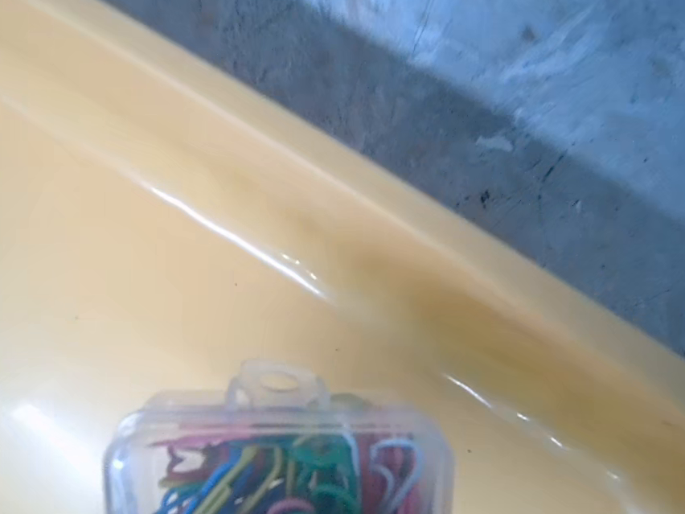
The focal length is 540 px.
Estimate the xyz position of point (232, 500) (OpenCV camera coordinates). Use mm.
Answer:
(-17, 36, 81)

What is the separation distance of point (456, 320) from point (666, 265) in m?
0.070

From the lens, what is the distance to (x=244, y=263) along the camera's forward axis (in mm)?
173

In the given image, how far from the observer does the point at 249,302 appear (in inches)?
6.80

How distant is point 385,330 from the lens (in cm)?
17.4

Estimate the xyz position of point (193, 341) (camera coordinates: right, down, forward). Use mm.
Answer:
(-49, 26, 171)

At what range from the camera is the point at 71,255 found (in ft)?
0.561

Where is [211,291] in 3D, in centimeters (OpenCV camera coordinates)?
(-4.3, 1.1, 17.2)

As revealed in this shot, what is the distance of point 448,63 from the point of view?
18.3 cm

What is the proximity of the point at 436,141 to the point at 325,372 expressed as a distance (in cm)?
7.7

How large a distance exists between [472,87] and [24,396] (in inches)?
6.86

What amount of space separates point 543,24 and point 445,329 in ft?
0.305

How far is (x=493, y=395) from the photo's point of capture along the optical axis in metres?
0.174

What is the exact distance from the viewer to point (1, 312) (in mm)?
169

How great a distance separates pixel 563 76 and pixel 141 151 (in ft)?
0.440

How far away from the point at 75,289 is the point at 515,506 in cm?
15.6

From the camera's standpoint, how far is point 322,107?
0.594ft

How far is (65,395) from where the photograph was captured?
169 millimetres
